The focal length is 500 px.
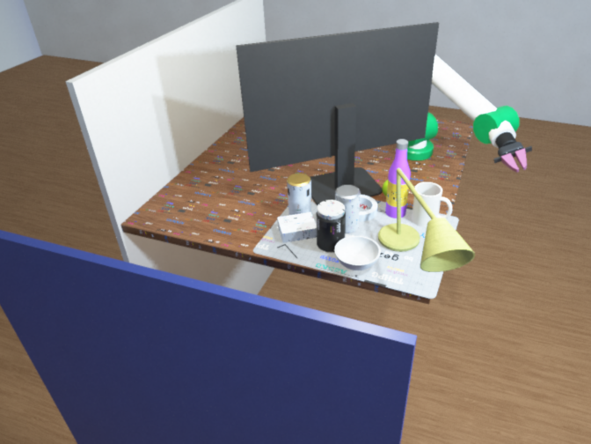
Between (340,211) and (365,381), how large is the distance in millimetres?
509

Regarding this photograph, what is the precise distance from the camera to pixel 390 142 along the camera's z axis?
152.6cm

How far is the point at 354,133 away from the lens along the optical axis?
1433 millimetres

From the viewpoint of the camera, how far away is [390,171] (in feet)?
4.459

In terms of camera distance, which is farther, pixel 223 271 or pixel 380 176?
pixel 223 271

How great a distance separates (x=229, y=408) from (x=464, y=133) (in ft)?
4.326

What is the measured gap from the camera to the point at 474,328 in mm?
2272

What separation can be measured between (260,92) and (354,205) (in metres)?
0.383

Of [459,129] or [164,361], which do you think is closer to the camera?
[164,361]

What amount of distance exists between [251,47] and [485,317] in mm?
1732

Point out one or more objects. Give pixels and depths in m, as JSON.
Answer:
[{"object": "bottle", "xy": [392, 181], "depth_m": 1.358}, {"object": "can", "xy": [350, 205], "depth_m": 1.317}, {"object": "box", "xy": [296, 227], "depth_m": 1.353}, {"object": "monitor", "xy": [336, 99], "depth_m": 1.384}]

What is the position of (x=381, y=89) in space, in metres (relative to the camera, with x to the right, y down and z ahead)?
(0.246, -0.379, 1.410)

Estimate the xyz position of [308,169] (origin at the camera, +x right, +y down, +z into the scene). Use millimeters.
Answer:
(44, -175, 1665)

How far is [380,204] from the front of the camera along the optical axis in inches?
58.36

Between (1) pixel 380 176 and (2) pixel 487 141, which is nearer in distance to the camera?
(2) pixel 487 141

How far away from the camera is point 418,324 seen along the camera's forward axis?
2.309 meters

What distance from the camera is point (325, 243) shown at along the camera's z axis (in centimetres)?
129.2

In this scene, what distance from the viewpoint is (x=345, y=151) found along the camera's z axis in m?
1.457
